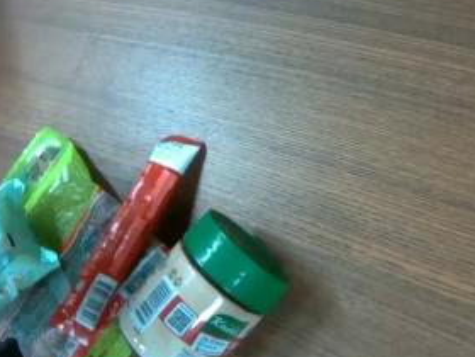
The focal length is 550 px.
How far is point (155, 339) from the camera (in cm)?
29.7
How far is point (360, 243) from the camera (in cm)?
34.3
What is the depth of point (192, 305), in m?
0.295
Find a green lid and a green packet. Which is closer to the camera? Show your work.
Green lid: pixel (238, 264), depth ≈ 29.7 cm
Green packet: pixel (50, 169), depth ≈ 41.8 cm
Compare the depths: 29.7 < 41.8
Closer: green lid
